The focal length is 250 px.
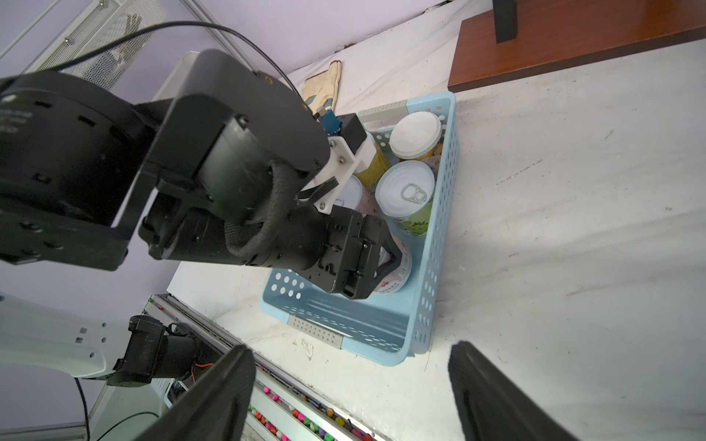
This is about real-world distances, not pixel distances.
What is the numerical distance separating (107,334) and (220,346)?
163 millimetres

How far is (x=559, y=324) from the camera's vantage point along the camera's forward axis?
0.227 metres

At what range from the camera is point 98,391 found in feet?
1.969

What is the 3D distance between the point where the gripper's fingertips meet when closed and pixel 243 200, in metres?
0.081

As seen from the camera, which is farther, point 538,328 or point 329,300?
point 329,300

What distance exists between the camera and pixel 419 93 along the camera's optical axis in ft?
1.485

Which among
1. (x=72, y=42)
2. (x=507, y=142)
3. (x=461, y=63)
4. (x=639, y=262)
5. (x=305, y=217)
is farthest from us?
(x=72, y=42)

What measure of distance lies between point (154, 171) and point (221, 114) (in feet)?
0.142

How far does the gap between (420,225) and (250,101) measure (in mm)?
244

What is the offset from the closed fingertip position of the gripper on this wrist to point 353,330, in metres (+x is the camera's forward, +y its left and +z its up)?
(0.201, -0.005, -0.078)

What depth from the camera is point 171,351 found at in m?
0.426

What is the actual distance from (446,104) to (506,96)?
0.381ft

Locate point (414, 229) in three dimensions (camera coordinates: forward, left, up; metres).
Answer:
(0.312, -0.083, -0.017)

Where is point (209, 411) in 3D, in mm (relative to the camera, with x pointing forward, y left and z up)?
(69, 39, -51)

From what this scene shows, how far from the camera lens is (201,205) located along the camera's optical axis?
0.418 feet

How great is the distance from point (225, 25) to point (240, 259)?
86.8 cm

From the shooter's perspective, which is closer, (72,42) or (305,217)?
(305,217)

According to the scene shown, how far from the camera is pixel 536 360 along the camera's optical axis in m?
0.225

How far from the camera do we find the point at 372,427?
0.274 meters

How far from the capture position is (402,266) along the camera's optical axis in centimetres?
28.4

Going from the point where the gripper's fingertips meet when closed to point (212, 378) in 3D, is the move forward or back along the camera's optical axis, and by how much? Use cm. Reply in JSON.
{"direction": "back", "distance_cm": 2.0}

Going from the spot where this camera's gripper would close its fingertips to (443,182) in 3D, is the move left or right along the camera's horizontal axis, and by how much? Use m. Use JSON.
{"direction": "right", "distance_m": 0.100}

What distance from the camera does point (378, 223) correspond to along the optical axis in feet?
0.698

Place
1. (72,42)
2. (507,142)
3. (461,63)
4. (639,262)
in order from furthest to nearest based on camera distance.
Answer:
(72,42), (461,63), (507,142), (639,262)

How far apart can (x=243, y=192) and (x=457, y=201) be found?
0.287 metres

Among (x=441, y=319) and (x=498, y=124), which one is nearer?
(x=441, y=319)

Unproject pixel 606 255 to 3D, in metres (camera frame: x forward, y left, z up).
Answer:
(0.229, -0.240, -0.035)
